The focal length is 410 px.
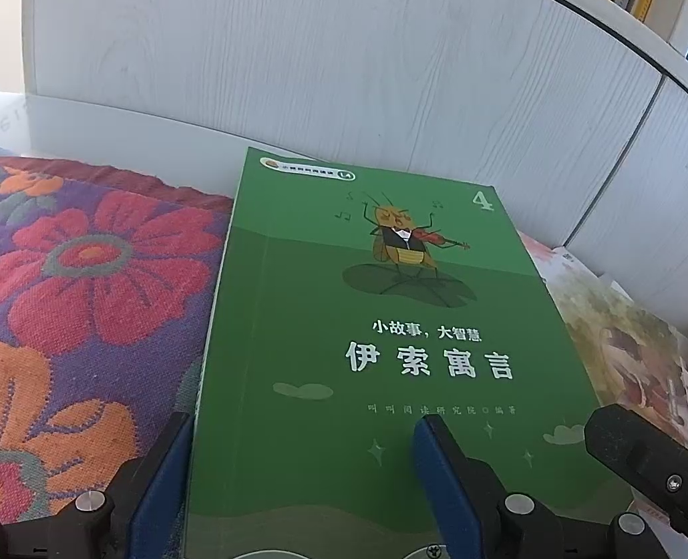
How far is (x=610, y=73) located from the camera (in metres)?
0.203

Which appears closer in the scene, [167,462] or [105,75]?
[167,462]

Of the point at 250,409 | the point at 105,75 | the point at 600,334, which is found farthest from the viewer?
the point at 105,75

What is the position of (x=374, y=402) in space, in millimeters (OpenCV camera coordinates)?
(10, 40, 130)

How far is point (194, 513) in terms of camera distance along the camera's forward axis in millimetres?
90

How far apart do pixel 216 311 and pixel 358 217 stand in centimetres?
9.5

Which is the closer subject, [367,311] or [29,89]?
[367,311]

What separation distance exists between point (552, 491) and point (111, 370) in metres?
0.157

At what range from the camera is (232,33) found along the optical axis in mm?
237

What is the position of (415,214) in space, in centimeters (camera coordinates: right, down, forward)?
(3.9, -3.6, 22.2)

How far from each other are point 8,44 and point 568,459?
512mm

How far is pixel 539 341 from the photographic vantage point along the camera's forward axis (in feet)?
0.563

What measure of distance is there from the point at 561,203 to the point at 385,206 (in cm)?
14.9

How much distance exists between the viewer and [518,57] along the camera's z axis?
21.6 cm

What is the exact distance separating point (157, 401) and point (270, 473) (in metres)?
0.042

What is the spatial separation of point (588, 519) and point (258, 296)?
152 mm

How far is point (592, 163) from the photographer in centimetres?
24.6

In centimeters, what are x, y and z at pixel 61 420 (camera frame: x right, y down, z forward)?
(-8.4, 4.1, 9.7)

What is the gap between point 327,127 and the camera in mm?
274

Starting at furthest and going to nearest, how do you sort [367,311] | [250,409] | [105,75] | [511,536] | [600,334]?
1. [105,75]
2. [600,334]
3. [367,311]
4. [250,409]
5. [511,536]

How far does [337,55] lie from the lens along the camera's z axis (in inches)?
9.42

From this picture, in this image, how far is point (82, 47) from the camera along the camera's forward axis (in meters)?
0.247

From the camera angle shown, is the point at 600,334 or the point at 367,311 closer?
the point at 367,311
